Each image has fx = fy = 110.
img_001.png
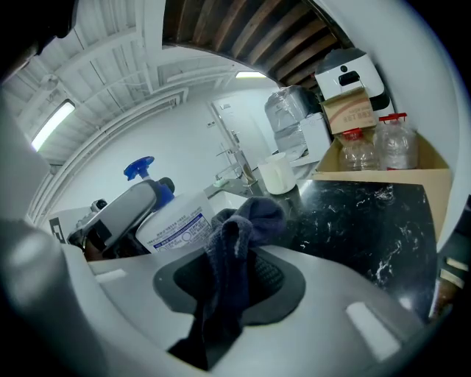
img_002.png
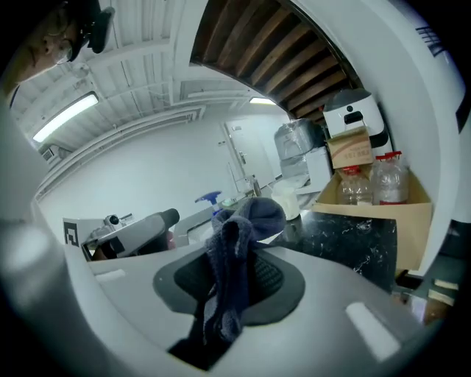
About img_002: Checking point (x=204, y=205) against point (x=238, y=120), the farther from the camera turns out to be point (x=238, y=120).
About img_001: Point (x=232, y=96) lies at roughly 253 cm from the camera.
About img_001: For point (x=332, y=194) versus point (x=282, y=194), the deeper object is point (x=282, y=194).
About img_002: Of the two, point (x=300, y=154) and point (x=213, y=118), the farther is point (x=213, y=118).
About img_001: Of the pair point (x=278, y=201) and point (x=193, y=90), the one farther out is point (x=193, y=90).
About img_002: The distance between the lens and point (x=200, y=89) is 179 cm.
